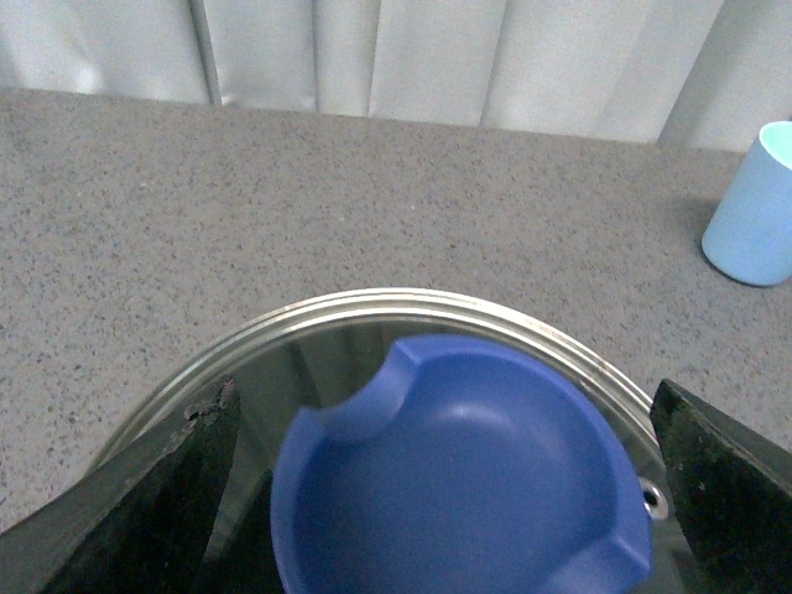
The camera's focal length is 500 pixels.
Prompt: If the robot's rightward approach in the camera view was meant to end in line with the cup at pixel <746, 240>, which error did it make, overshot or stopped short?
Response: Stopped short.

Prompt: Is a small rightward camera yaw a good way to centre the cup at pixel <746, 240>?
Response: Yes.

